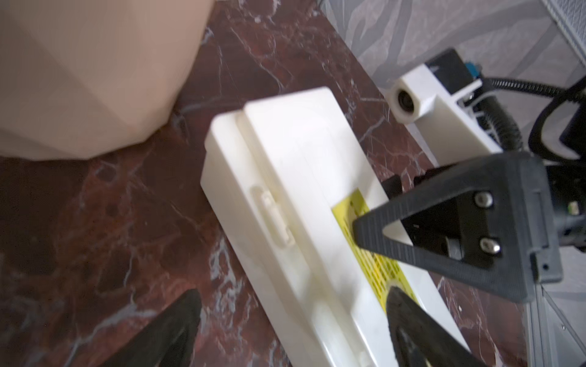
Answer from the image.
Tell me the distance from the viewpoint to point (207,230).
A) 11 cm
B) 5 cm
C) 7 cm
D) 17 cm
D
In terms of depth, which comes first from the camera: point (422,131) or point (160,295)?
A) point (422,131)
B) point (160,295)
B
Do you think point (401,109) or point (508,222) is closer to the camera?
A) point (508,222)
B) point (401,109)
A
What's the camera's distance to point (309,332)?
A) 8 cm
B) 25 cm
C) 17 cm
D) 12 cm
D
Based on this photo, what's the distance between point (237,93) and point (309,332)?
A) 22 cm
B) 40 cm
A
